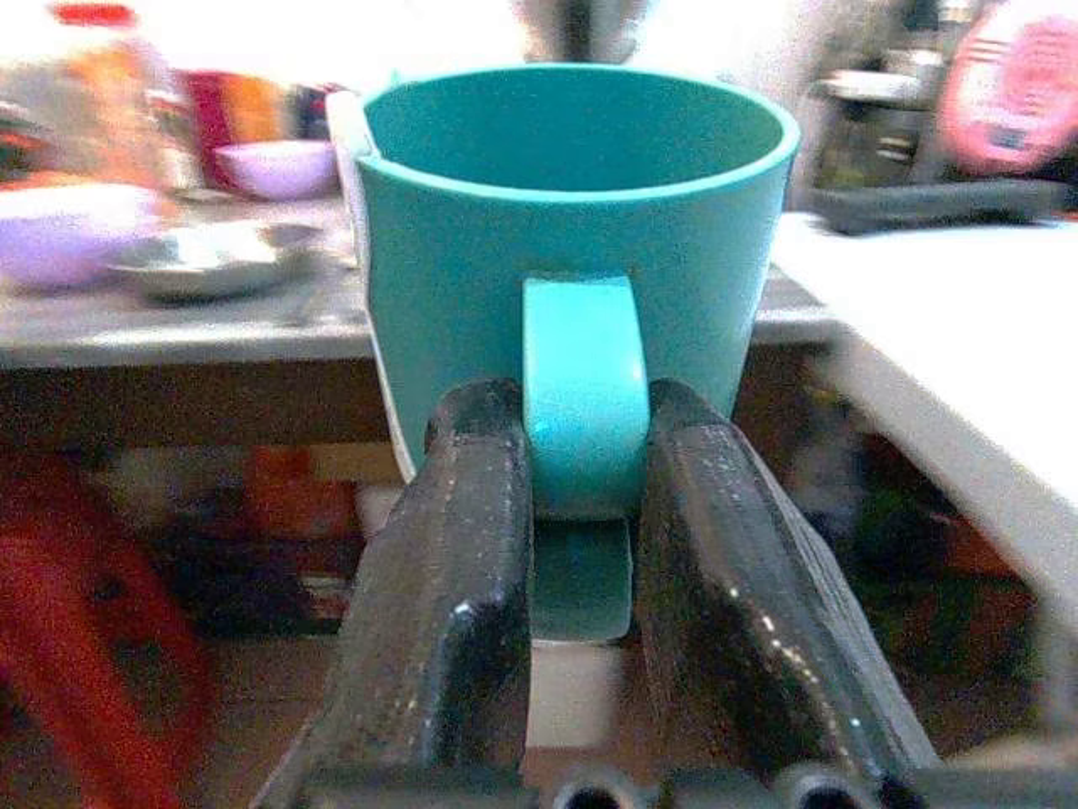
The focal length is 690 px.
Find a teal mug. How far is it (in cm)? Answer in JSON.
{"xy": [570, 218], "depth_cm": 8.4}
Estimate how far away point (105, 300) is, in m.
0.524
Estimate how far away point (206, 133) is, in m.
0.965
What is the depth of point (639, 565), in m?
0.085
